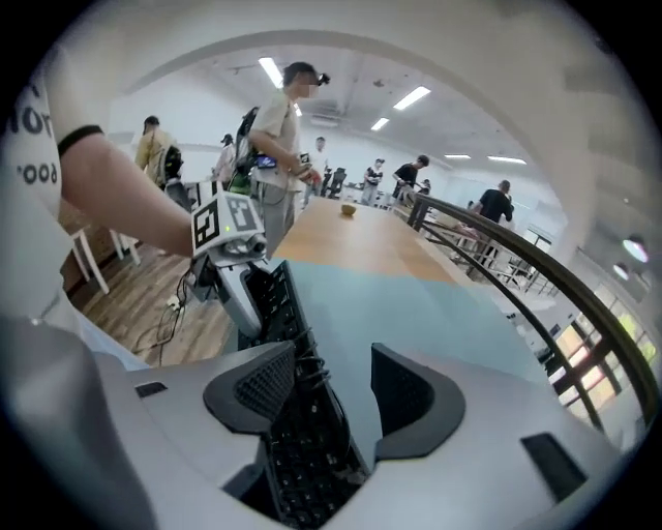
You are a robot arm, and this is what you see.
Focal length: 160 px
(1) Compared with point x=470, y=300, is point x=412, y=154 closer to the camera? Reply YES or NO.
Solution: NO
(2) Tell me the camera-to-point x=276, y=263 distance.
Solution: 40 centimeters
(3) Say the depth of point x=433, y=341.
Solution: 28 centimeters
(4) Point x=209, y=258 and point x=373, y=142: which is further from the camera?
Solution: point x=373, y=142
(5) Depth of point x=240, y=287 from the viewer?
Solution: 18 centimeters
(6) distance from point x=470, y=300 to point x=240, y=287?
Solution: 64 centimeters
